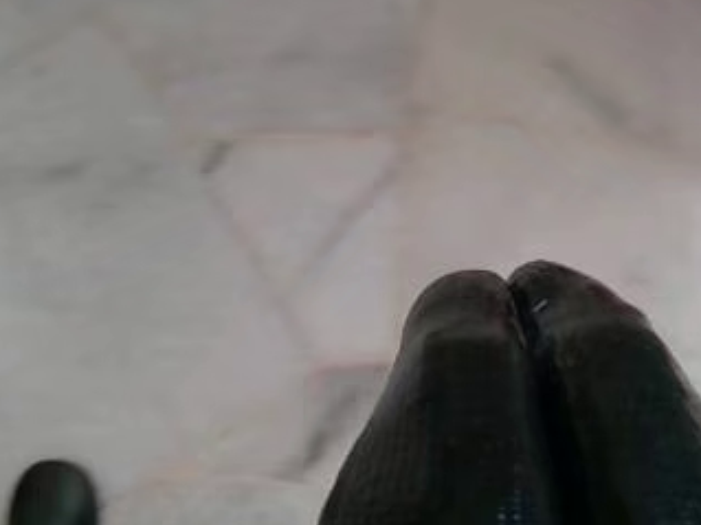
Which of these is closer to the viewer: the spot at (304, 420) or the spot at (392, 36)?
The spot at (304, 420)
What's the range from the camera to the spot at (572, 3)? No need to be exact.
0.84 metres
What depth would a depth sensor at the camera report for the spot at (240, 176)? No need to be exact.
0.76 metres
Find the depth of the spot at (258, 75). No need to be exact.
0.81 metres
